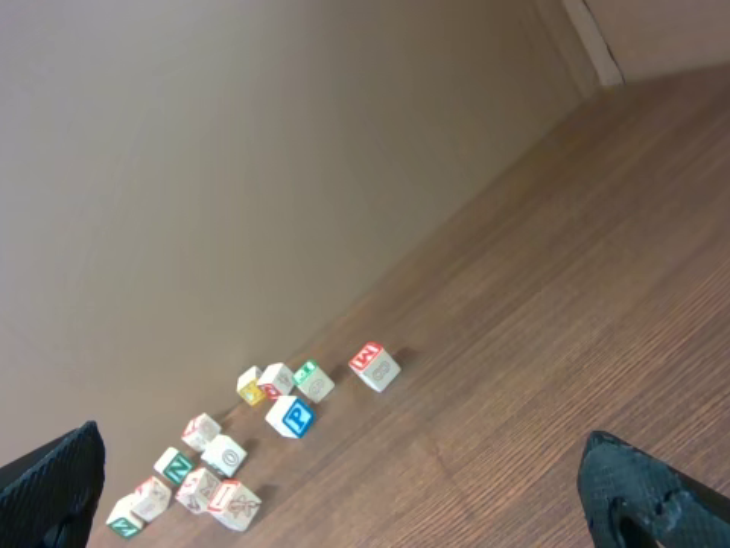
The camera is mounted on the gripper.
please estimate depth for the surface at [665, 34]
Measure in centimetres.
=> 56.9 cm.
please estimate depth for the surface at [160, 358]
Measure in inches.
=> 23.4 in.
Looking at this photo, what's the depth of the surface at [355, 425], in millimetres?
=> 444 mm.
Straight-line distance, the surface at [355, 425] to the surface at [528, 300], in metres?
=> 0.187 m.
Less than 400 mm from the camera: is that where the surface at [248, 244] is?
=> No.
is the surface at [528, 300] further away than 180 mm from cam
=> Yes.
